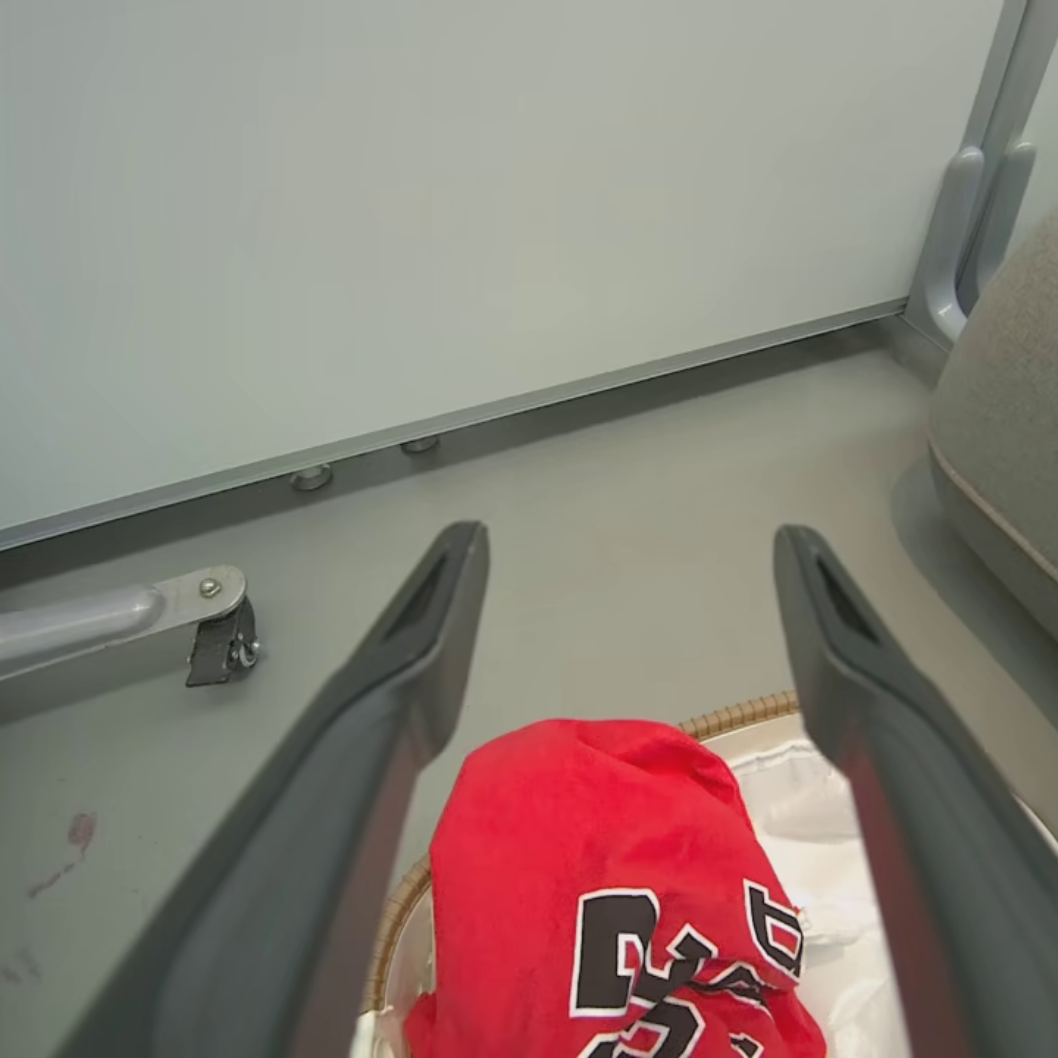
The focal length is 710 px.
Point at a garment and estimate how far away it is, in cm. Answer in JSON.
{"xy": [617, 935], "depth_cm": 28.2}
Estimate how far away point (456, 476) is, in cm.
71.0
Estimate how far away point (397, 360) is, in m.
0.60
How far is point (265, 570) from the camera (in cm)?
62.8
